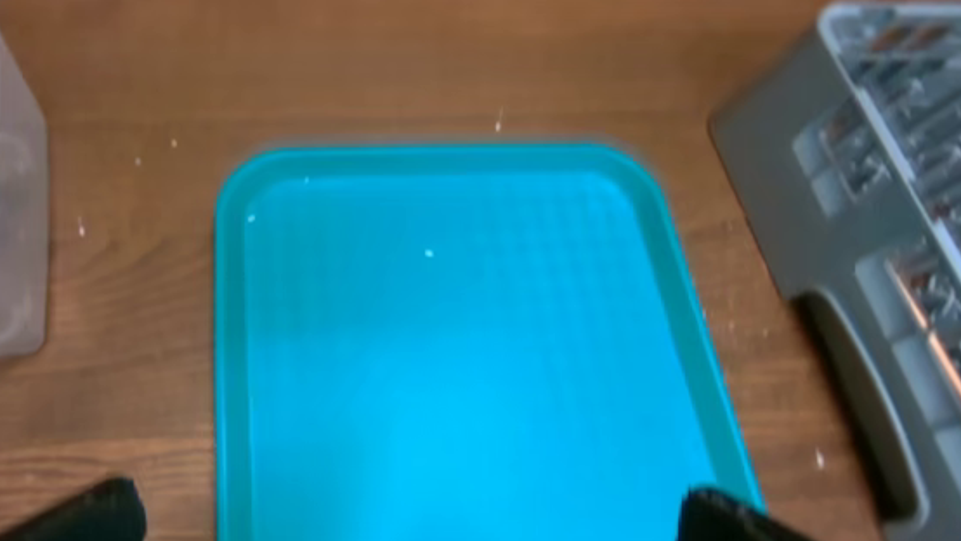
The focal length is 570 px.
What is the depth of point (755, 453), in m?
0.353
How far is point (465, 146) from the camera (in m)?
0.386
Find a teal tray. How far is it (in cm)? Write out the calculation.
Pixel: (474, 417)
Opposite edges: (215, 381), (720, 381)
Size in pixels = 720 - 215 = 505 px
Actual size ~ 30.1 cm
Distance from the camera = focal length * actual size / size in pixels = 570 * 30.1 / 505 = 34.0 cm
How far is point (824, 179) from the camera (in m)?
0.363
